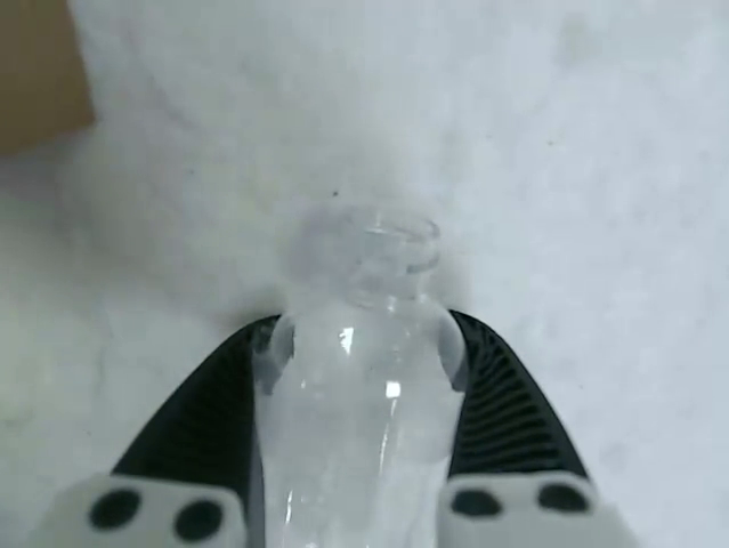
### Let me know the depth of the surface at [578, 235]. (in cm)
~13.4 centimetres

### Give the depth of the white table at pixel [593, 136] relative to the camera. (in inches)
~4.9 inches

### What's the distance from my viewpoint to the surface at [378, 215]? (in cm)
~13.1 centimetres

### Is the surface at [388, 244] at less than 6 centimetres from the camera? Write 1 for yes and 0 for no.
0

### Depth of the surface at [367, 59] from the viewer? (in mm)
~116 millimetres

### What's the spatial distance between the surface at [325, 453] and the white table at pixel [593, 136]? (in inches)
~4.6 inches

